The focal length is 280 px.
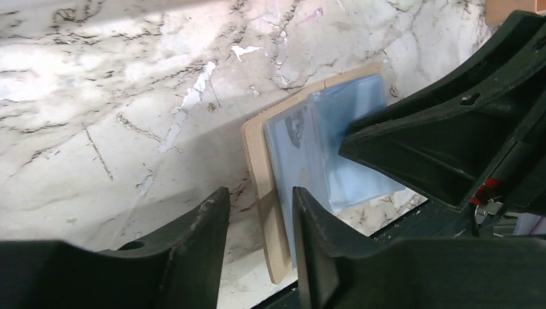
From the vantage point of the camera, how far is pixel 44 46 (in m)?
0.124

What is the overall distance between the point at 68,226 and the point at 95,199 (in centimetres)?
1.8

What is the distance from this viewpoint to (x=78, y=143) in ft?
0.446

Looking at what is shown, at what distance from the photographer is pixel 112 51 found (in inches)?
5.42

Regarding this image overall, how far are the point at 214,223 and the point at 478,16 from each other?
35.5 cm

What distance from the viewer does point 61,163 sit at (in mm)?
134

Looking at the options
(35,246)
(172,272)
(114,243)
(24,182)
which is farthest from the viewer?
(114,243)

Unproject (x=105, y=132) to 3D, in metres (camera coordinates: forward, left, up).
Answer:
(0.141, 0.087, 0.013)

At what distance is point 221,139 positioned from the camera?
0.173 m

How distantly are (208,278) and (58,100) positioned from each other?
0.361ft

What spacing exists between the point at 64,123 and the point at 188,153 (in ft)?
0.200

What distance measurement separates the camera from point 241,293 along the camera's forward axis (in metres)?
0.197

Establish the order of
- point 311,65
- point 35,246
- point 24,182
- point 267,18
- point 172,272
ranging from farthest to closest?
point 311,65 > point 267,18 > point 24,182 > point 172,272 > point 35,246

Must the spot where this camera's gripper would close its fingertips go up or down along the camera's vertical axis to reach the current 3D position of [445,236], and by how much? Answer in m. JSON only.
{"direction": "down", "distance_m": 0.074}

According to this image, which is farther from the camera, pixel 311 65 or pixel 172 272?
pixel 311 65

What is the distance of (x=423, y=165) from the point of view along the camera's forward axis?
6.75 inches

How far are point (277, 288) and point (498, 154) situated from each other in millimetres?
168

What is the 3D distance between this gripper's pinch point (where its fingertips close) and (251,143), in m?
0.033

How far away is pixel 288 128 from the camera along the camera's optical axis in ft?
0.609

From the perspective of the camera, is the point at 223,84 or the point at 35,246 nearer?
the point at 35,246

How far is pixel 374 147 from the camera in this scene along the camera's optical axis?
0.179 metres

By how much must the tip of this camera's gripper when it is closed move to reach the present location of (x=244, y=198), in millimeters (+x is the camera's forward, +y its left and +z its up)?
(38, 13, -9)

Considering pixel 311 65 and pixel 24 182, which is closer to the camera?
pixel 24 182

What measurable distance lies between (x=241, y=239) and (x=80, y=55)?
0.139 meters

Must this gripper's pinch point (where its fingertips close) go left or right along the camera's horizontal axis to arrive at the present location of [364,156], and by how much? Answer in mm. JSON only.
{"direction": "right", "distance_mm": 66}

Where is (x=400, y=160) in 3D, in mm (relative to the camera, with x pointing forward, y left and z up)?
(176, -79, -2)

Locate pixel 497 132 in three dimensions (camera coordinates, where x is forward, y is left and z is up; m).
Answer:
(0.143, -0.115, 0.013)
